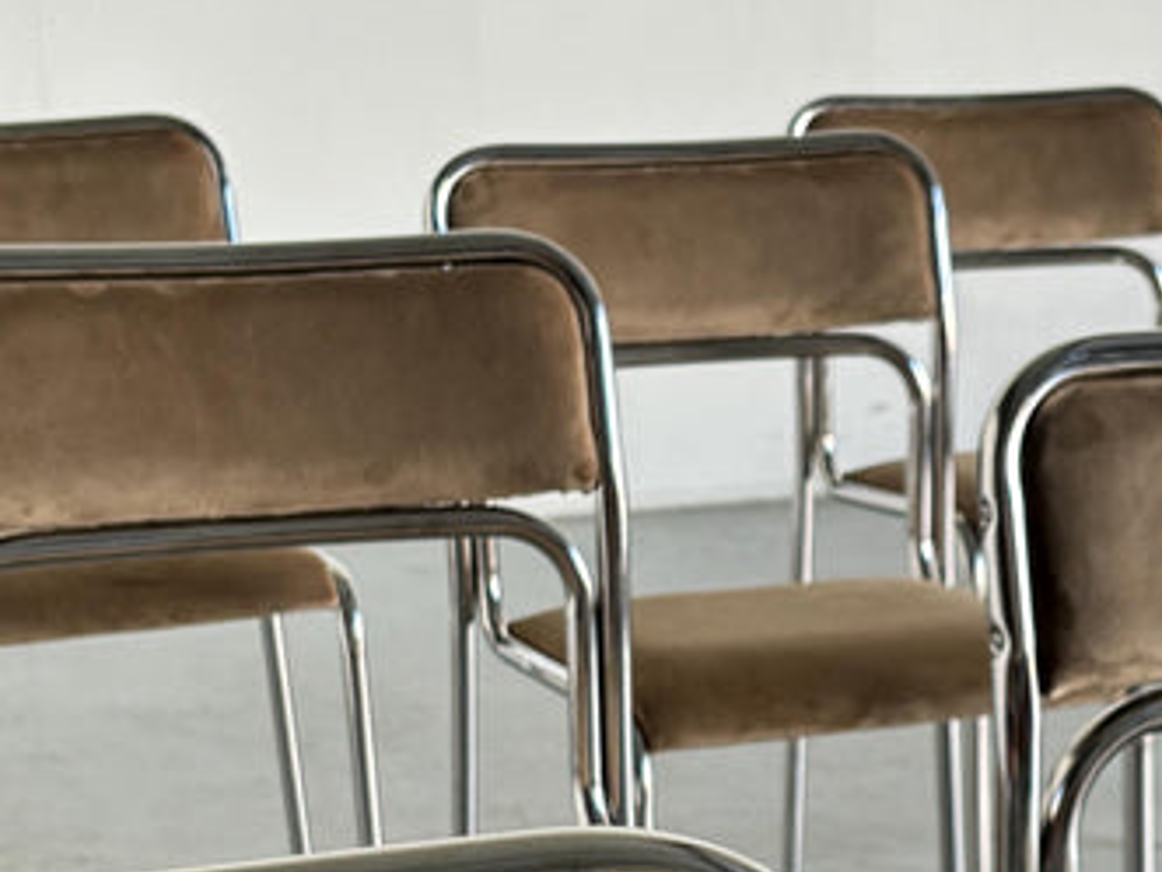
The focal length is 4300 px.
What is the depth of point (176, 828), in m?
4.456
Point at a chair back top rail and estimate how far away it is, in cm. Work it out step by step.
Position in the image: (726, 229)
Endpoints: (432, 201), (946, 253)
Span in the image = √((946 − 432)² + (253 − 201)²) = 517 px
Real span ≈ 45.6 cm
Distance from the camera = focal length × real span ÷ span in the image = 4300 × 45.6 ÷ 517 = 379.3 cm
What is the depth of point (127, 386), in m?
3.070
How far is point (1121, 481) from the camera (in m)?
2.660
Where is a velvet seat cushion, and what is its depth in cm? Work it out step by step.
Position in the image: (799, 660)
Endpoints: (523, 639), (988, 653)
Span in the image = √((988 − 523)² + (653 − 639)²) = 465 px
Real span ≈ 37.6 cm
Distance from the camera = focal length × real span ÷ span in the image = 4300 × 37.6 ÷ 465 = 347.7 cm
